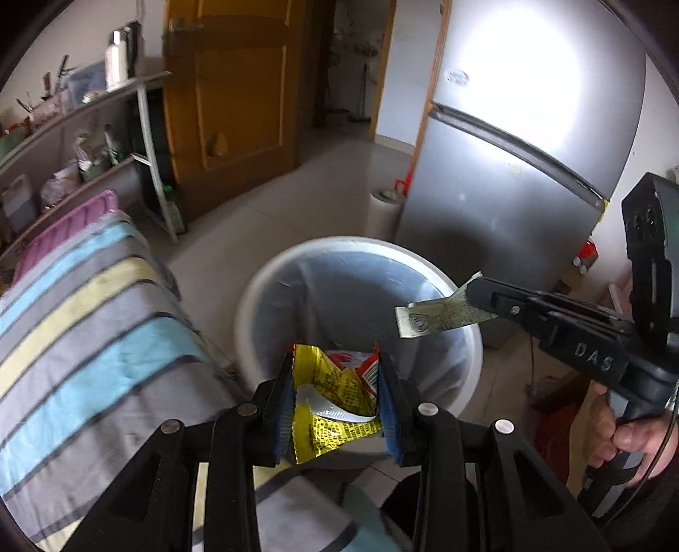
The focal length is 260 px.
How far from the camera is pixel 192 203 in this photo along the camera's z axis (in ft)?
3.393

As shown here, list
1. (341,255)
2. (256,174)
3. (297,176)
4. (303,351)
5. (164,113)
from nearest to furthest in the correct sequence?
(303,351), (341,255), (164,113), (256,174), (297,176)

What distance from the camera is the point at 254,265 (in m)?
0.941

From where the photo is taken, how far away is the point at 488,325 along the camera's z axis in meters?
0.714

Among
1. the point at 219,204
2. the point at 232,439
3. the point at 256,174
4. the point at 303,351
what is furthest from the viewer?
the point at 256,174

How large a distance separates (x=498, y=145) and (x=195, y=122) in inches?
42.93

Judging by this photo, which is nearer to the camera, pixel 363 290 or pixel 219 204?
pixel 363 290

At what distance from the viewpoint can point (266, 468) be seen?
119mm

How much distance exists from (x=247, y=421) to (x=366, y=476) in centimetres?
60.6

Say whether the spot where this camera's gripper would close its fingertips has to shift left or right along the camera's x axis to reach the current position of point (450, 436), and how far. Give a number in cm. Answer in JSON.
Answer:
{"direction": "right", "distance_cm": 3.4}

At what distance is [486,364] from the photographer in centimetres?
73.7

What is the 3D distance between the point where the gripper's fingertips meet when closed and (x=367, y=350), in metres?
0.272

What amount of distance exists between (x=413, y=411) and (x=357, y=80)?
3.697m

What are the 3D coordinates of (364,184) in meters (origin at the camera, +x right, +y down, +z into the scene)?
(0.176, -0.662, 1.505)

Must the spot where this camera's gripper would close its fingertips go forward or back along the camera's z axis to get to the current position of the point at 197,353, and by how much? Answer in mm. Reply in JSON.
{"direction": "forward", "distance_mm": 45}

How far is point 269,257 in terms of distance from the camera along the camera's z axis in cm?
97.6

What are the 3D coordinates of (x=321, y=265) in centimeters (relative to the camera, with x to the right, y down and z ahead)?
(-1.7, -3.2, 31.6)

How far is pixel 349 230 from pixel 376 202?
11.82 inches

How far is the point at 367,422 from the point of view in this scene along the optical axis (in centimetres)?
10.3

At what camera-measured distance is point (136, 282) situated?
19.2cm

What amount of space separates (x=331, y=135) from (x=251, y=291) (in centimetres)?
249.7

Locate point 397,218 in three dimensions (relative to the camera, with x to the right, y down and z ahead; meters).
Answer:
(0.214, -0.255, 0.871)

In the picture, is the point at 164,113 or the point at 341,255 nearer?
the point at 341,255

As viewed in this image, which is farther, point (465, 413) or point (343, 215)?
point (343, 215)

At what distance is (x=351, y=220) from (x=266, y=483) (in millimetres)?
1182

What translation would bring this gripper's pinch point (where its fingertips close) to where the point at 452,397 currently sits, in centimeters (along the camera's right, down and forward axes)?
(10.5, 6.0, 7.4)

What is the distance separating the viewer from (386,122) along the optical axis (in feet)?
6.584
